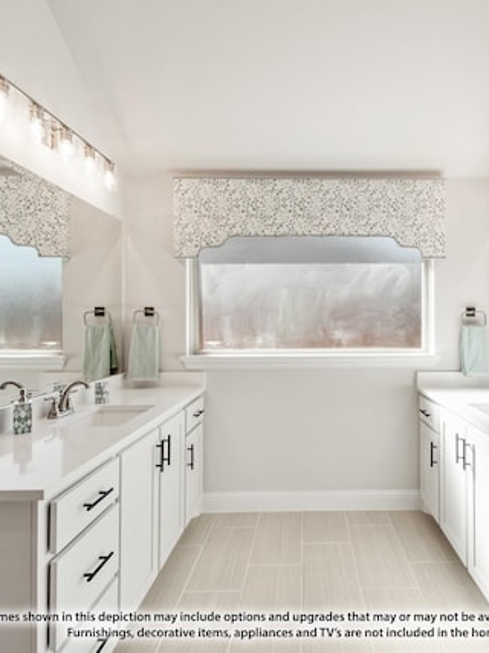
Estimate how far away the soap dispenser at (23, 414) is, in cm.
211.7
